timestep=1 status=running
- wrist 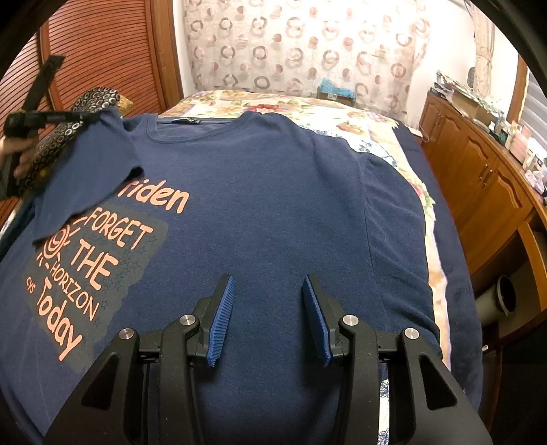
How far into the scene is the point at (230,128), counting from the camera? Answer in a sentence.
It's roughly 10.4in from the lens.
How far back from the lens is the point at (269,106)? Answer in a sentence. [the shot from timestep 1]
It's roughly 42.3in from the lens.
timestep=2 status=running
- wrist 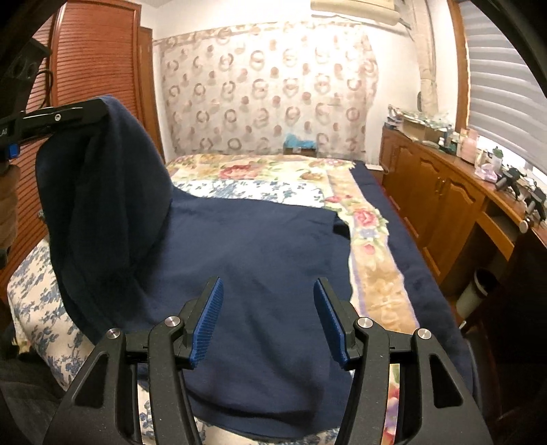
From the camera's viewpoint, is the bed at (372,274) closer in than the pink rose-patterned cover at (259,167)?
yes
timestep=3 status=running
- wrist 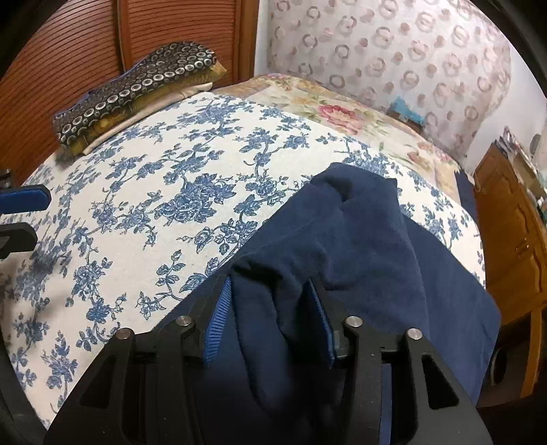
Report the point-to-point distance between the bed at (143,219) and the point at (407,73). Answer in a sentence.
I'd say 79.7in.
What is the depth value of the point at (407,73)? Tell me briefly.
Somewhere near 43.4in.
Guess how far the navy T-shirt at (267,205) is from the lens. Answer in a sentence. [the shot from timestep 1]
I'd estimate 6.8in.
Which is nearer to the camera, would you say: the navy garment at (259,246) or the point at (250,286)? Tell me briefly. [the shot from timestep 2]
Looks like the point at (250,286).
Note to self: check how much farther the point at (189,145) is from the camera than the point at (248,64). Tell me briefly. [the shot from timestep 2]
22.0in, approximately.
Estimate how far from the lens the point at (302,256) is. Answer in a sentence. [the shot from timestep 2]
I'd estimate 9.5in.
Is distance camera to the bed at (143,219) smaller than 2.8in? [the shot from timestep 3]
no
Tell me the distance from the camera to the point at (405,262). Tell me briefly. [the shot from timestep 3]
4.5in from the camera.
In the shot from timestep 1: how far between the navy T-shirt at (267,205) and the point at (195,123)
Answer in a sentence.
It comes to 8.5in.
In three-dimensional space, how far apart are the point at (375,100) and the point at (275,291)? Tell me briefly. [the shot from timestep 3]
About 79.4in, straight-line.
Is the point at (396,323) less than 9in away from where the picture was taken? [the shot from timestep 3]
yes
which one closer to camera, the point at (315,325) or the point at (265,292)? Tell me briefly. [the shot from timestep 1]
Looks like the point at (315,325).
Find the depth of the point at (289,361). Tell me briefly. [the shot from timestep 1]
Around 3.9in.
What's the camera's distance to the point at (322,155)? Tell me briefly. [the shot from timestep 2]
Somewhere near 80.2in.
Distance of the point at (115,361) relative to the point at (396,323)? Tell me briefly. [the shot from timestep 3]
Straight line: 5.3in.
